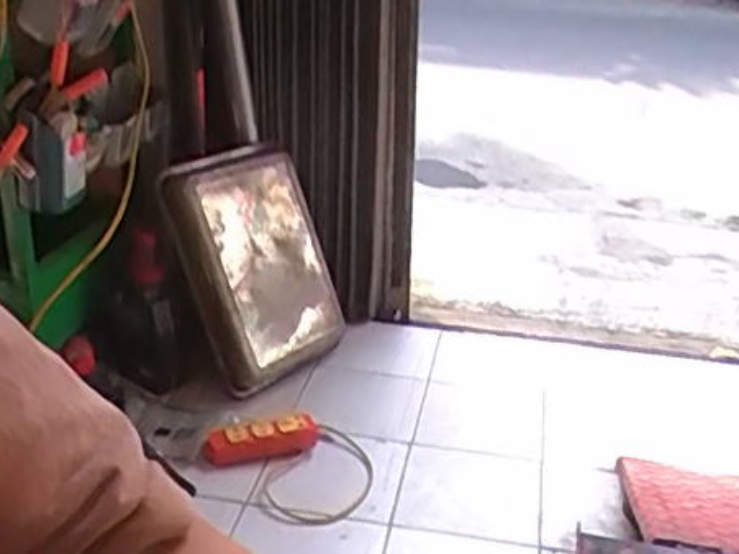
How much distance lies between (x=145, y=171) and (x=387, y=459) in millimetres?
562

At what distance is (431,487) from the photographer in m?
1.30

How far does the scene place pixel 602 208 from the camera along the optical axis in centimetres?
274.5

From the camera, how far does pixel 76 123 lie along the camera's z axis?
3.867 feet

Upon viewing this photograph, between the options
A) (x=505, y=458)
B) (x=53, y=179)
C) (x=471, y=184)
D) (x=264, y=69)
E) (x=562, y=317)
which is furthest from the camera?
(x=471, y=184)

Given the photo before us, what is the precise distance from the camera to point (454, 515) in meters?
1.24

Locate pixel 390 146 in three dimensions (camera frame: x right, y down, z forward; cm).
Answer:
(3.6, -21.7, 154.5)

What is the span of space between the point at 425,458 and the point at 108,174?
2.103 ft

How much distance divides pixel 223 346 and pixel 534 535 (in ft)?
1.79

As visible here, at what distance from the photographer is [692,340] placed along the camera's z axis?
187.6 centimetres

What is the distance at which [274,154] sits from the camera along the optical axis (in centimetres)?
146.3

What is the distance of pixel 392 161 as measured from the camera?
5.130ft

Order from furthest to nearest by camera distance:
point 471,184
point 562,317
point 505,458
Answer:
1. point 471,184
2. point 562,317
3. point 505,458

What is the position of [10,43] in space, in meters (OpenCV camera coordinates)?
(-0.434, -0.283, 1.137)

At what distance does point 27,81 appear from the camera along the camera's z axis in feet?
3.75

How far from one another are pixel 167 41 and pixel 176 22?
0.04 meters

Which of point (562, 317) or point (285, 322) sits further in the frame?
point (562, 317)

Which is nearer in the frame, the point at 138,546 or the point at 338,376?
the point at 138,546

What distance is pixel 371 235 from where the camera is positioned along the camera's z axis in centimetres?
164.2

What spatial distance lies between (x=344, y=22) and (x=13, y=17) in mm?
515

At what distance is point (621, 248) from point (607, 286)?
0.29m

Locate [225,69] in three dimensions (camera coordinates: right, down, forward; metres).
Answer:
(-0.225, -0.323, 1.454)

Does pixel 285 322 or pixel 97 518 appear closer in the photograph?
pixel 97 518
